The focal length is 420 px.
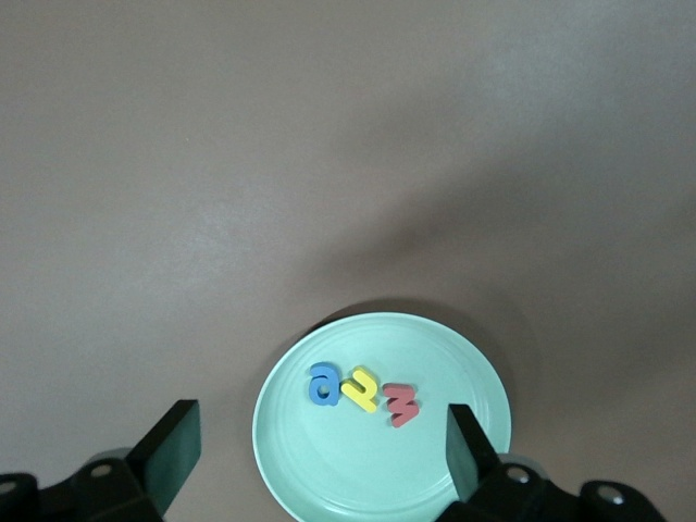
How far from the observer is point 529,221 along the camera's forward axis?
1.054 feet

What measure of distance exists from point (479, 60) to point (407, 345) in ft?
0.711

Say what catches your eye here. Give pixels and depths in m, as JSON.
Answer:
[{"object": "green plate", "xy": [325, 467], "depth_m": 0.351}]

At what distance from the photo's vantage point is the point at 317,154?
12.24 inches

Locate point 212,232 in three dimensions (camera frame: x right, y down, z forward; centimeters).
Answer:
(-10.6, -2.5, 32.0)

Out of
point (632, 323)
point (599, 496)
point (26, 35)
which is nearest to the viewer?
point (599, 496)

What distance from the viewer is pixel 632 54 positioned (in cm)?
30.1

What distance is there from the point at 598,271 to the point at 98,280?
0.391m

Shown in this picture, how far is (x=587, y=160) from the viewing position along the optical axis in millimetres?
314

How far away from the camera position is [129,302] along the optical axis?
32.9 cm

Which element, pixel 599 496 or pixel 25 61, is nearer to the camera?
pixel 599 496

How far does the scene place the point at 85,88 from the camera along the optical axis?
301 mm

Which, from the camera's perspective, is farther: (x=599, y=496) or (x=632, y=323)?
(x=632, y=323)

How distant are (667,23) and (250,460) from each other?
461 millimetres

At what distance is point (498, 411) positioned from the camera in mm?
325

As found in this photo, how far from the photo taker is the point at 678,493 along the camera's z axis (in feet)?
1.194

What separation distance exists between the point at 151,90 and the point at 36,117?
0.087 meters

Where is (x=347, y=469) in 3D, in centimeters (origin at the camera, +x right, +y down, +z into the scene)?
(-0.3, 17.1, 35.2)
